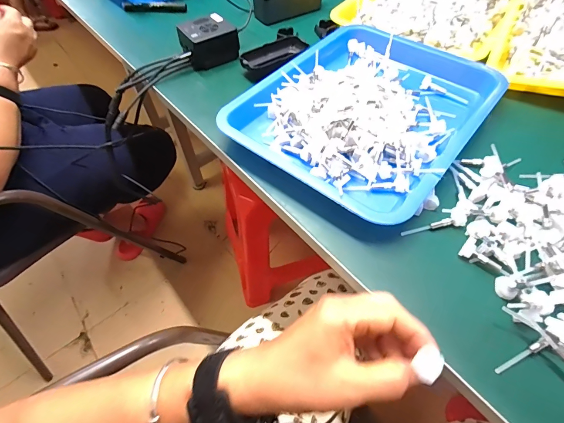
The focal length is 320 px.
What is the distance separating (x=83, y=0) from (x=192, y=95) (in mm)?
548

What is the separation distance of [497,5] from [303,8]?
0.34 m

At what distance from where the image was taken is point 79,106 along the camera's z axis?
98.6 centimetres

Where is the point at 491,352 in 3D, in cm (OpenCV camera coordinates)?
(17.2, 11.5, 26.9)

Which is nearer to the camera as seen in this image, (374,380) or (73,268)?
(374,380)

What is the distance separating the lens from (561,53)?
45.5 centimetres

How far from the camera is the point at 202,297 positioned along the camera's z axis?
3.572ft

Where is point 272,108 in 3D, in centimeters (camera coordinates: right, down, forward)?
(-1.2, -13.8, 42.9)

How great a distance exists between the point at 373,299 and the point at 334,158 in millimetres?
179

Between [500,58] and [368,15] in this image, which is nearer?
[500,58]

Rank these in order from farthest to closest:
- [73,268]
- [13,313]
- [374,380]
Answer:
[73,268]
[13,313]
[374,380]

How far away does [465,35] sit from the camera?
0.52 meters

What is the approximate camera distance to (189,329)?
444 mm

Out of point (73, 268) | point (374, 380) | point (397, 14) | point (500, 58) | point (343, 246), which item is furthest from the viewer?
point (73, 268)

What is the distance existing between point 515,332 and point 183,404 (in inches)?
10.71

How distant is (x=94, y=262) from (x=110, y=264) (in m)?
0.07

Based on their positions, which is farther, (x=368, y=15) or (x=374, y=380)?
(x=368, y=15)

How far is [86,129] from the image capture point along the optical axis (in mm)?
813

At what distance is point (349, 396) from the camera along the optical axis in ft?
0.69

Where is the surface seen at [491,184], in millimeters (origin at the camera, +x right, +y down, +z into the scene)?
(226, -29, 350)

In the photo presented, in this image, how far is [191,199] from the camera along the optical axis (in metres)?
1.33

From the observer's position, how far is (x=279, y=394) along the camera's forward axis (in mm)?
213

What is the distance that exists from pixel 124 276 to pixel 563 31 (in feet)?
4.17
